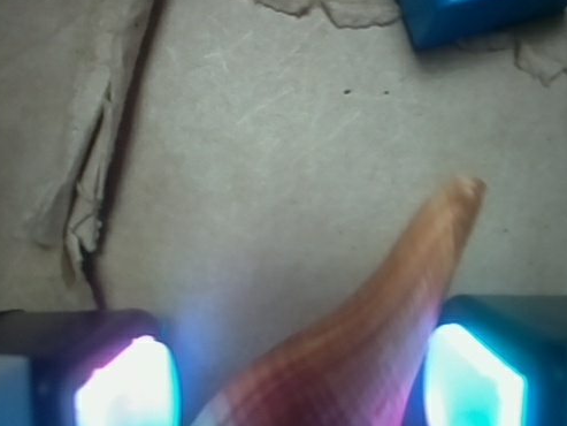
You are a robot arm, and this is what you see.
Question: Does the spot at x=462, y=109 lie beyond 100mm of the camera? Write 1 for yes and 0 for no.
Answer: 0

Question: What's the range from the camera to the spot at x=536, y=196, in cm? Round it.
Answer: 6cm

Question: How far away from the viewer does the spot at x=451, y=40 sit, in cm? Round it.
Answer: 6cm

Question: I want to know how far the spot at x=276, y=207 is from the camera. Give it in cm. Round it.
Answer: 6cm

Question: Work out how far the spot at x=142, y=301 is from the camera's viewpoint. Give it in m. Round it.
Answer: 0.06m

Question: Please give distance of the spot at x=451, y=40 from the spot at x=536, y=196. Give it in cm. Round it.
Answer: 3cm

